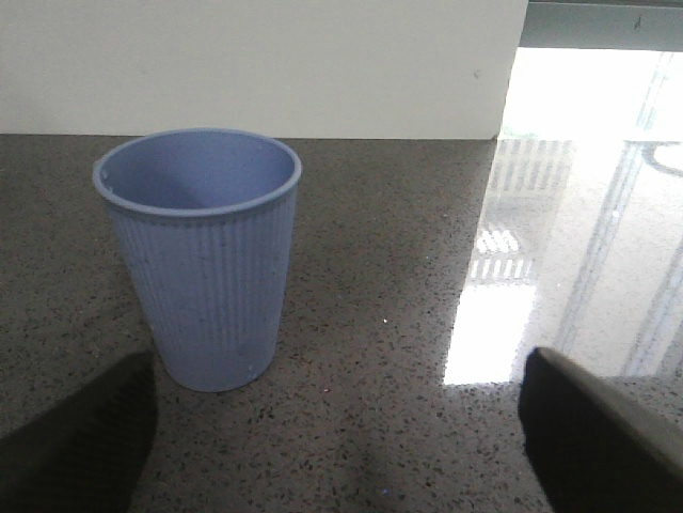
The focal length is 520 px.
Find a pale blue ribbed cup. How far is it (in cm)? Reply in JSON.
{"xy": [204, 258], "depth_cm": 20.0}
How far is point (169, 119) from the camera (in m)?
0.509
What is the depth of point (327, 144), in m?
0.521
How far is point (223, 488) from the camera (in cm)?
21.4
